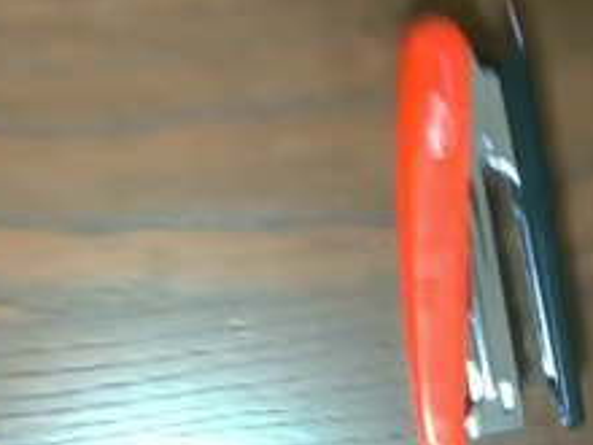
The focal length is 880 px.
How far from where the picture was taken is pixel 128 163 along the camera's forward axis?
231 millimetres

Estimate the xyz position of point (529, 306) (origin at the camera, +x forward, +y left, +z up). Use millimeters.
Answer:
(225, -61, -21)

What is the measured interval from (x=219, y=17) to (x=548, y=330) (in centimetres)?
11.7

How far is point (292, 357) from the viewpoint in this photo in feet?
0.76

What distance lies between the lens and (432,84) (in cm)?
19.8

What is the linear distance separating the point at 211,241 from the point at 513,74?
8.8cm

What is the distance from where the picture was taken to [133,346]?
0.24 m

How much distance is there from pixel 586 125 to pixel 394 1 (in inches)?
2.30

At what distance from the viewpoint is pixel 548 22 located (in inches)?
8.57

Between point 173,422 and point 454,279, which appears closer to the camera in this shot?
point 454,279

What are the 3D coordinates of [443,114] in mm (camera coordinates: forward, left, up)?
(198, -34, 25)

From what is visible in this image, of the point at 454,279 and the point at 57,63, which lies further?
the point at 57,63

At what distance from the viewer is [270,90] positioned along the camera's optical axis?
0.740 ft

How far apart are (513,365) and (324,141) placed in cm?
7.5

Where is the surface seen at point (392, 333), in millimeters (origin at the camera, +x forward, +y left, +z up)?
(230, -25, -29)

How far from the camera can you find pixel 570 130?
8.67 inches

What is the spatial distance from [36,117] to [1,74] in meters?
0.01

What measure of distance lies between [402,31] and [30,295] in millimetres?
120

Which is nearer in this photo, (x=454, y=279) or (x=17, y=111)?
(x=454, y=279)

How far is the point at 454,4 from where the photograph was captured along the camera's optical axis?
219 mm

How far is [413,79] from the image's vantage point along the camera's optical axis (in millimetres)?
202
